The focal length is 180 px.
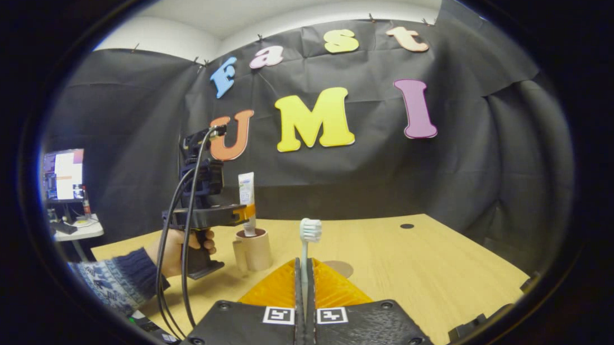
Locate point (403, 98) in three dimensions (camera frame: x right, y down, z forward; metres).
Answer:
(0.409, -0.365, 0.631)

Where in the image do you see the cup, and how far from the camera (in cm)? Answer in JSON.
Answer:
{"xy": [254, 249], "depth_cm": 33.2}

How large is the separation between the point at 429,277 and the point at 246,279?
0.381 m

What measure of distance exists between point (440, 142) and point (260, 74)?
1042 millimetres

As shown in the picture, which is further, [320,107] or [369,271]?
[320,107]

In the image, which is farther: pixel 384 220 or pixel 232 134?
pixel 232 134

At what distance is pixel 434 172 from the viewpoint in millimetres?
623

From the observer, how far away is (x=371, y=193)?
0.726 m

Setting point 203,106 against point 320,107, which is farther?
point 203,106

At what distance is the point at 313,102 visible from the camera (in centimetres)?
79.5

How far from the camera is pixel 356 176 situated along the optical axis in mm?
731

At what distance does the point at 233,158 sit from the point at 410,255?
0.937 metres

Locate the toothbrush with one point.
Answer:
[307,230]

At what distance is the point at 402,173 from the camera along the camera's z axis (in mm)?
674

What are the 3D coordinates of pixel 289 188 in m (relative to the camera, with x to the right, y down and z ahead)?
(-0.080, 0.086, 0.825)

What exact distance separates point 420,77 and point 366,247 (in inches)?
33.03

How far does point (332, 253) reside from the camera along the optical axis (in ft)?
1.426

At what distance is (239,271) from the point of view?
33.1 centimetres

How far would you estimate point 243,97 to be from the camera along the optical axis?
37.23 inches

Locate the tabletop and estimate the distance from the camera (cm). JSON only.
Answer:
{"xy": [422, 270], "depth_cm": 26.7}
